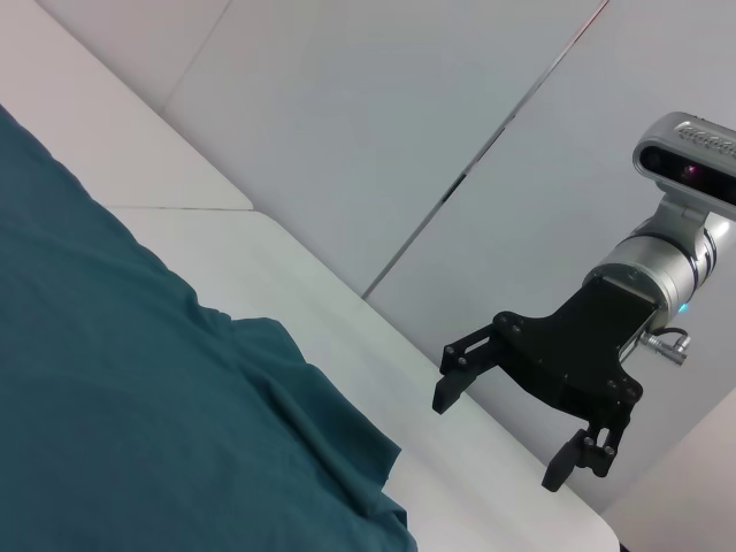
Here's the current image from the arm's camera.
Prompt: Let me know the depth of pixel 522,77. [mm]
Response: 782 millimetres

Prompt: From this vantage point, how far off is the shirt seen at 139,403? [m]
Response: 0.429 metres

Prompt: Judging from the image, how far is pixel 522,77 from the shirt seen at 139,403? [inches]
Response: 22.0 inches

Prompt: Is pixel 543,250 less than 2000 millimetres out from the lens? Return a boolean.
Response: True

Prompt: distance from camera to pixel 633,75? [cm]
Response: 74.3 centimetres

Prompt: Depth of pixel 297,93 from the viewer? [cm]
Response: 88.1 centimetres

